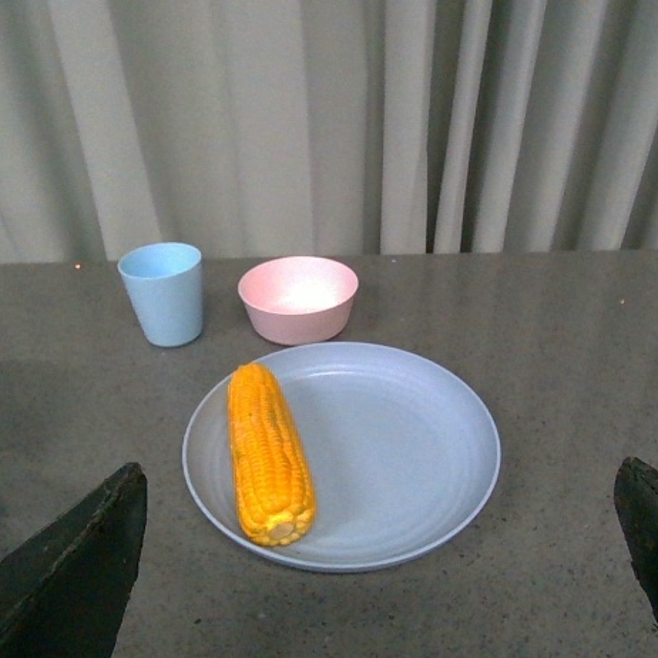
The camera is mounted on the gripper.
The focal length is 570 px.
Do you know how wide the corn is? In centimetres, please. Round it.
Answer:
about 5 cm
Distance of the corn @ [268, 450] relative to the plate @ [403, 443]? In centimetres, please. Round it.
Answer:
about 11 cm
